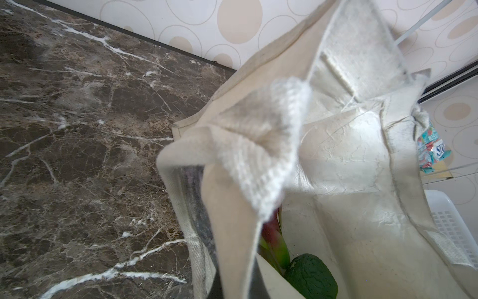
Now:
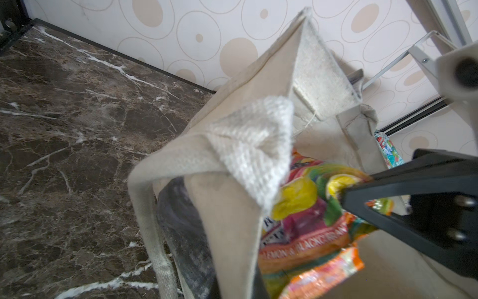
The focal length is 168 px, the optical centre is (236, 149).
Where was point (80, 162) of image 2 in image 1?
[64, 150]
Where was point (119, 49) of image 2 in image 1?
[101, 17]
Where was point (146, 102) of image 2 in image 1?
[135, 78]
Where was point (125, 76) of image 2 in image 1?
[109, 49]
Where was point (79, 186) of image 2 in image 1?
[65, 175]
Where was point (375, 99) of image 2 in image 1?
[408, 59]
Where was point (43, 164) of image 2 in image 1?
[23, 154]
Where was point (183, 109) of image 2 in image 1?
[178, 85]
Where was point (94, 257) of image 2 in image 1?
[86, 248]
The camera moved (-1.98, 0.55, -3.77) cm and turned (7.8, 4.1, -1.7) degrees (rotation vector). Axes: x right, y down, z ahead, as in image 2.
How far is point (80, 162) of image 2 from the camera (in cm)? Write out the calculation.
In image 1: (64, 150)
Lens distortion: small
Corrected for the turn = (64, 150) rotated by (-7.8, -4.1, 1.7) degrees = (35, 168)
Parallax in x = 35 - 80 = -45 px
Pixels from centre = 35 - 236 = -201 px
Depth = (focal length × move right - pixels from centre × move ahead) / parallax = (168 × (-1.98) - (-201) × (-3.77)) / (-45) = (-332.64 - 757.77) / (-45) = -1090.41 / (-45) = 24.2 cm
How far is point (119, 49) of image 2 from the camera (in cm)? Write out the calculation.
In image 1: (101, 17)
Lens distortion: small, but non-square pixels can throw off triangulation
Depth by eye ≈ 39.8 cm
